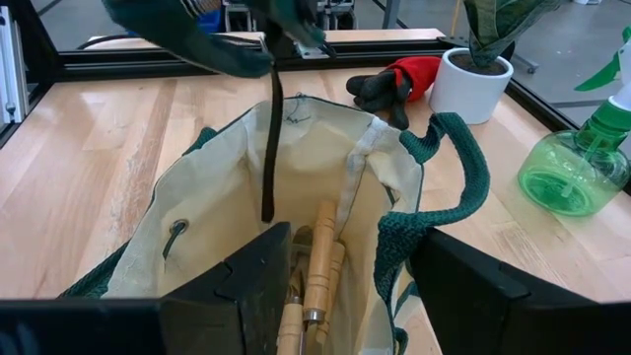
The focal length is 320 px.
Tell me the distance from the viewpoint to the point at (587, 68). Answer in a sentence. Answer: The point at (587, 68) sits about 103.4in away.
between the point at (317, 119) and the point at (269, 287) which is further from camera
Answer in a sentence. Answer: The point at (317, 119), it's more distant.
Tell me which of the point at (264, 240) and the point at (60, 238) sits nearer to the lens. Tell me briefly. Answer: Going with the point at (264, 240).
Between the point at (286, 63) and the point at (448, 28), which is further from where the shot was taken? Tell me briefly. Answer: Looks like the point at (448, 28).
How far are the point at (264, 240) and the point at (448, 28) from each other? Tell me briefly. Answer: Looks like 132.8in.
